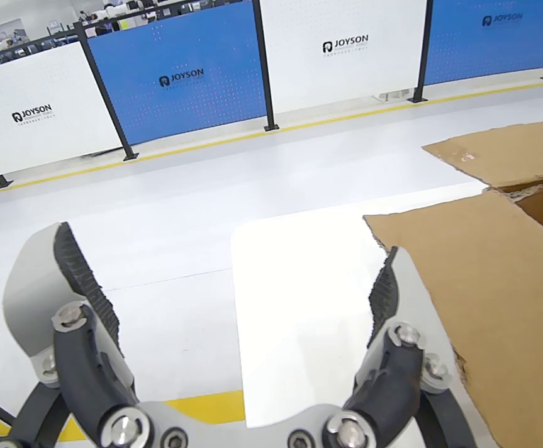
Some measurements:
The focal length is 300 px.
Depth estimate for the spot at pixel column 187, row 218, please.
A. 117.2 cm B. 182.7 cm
B.
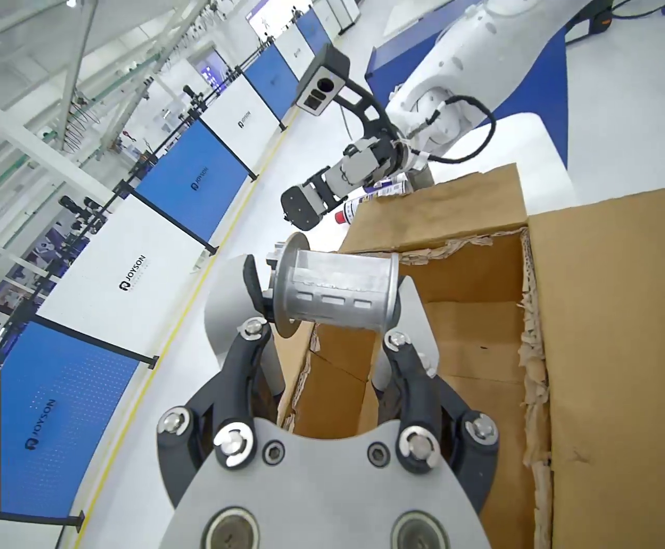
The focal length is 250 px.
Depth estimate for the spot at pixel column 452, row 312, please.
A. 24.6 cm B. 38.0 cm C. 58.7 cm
B.
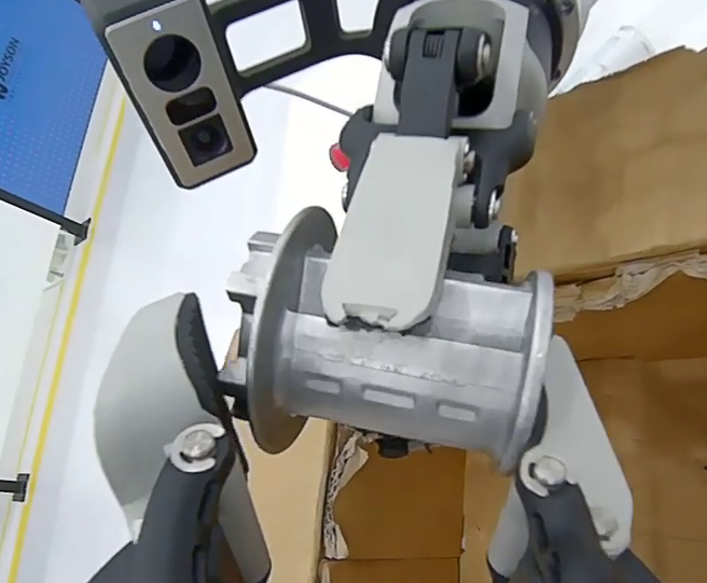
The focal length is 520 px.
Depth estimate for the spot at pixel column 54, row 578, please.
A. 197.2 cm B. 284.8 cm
A.
